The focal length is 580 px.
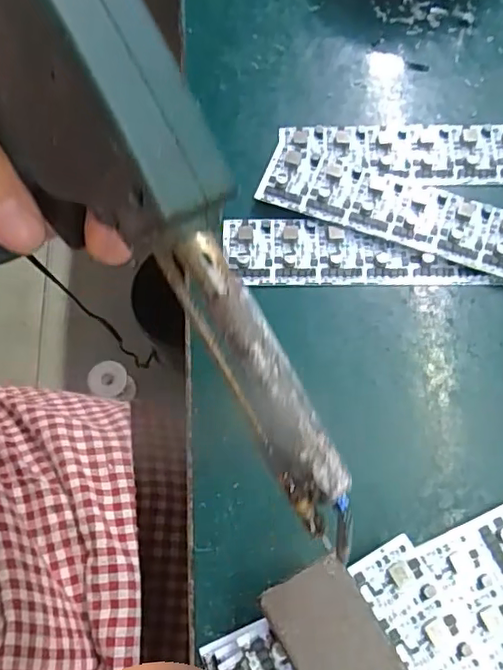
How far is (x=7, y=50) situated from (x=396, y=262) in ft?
0.684

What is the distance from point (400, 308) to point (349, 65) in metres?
0.165

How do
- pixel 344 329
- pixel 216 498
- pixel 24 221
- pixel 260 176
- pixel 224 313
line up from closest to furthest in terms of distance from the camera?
pixel 224 313 < pixel 24 221 < pixel 216 498 < pixel 344 329 < pixel 260 176

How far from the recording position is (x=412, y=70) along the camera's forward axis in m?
0.360

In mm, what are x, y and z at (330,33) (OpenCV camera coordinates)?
(51, -192, 374)

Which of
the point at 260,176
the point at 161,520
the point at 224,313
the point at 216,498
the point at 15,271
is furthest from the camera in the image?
the point at 15,271

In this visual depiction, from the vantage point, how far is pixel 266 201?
318 mm

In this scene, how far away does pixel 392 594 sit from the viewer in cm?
22.6

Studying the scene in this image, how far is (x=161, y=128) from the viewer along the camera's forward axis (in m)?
0.140

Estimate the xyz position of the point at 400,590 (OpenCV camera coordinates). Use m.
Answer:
(0.060, 0.103, 0.226)

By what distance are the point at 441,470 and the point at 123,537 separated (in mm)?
198

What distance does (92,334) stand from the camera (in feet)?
3.564

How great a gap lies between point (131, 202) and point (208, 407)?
0.156m

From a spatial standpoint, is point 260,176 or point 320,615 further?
point 260,176

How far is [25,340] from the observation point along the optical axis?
3.580 feet

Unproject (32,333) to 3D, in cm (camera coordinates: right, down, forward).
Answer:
(-41.0, -0.2, 109.2)

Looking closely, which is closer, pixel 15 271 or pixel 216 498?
pixel 216 498

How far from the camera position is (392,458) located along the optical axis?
26.8cm

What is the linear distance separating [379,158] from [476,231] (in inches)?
2.76

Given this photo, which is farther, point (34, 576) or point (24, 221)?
point (34, 576)

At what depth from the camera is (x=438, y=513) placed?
25.8 centimetres

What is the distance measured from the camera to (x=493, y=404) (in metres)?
0.279

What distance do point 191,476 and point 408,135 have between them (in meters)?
0.229
